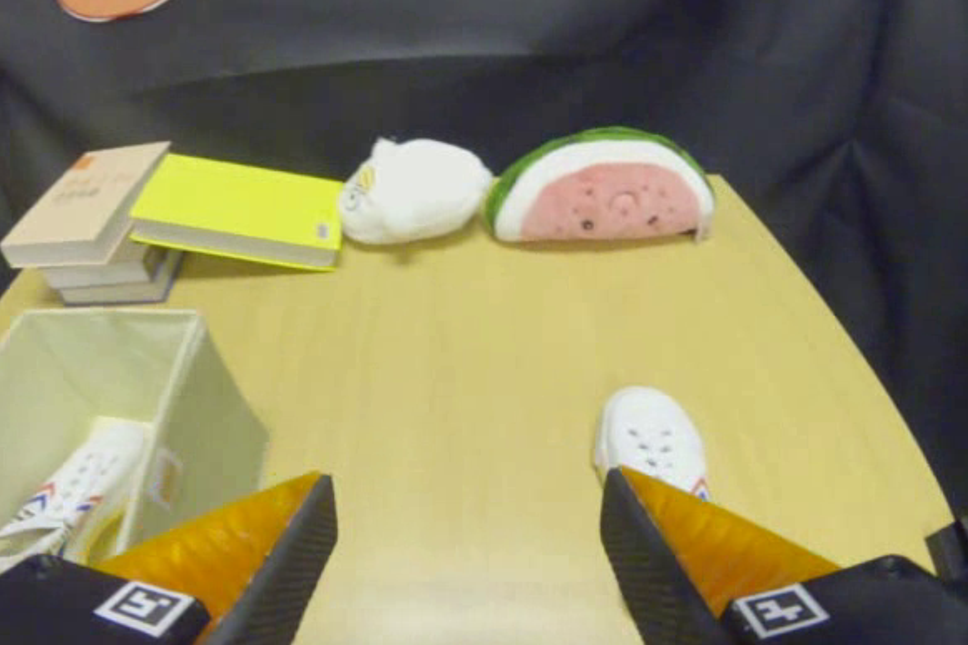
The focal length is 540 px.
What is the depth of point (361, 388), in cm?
49.1
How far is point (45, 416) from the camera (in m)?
0.338
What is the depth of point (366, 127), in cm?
86.0
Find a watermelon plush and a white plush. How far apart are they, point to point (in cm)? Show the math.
Watermelon plush: at (602, 192), depth ~ 62.8 cm
White plush: at (413, 192), depth ~ 63.1 cm
Offset across the image ~ 22.7 cm
Depth offset = 63.1 - 62.8 = 0.3 cm
Total distance = sqrt(offset across the image**2 + depth offset**2) = sqrt(22.7**2 + 0.3**2) = 22.7 cm
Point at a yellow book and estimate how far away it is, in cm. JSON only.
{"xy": [238, 213], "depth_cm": 60.3}
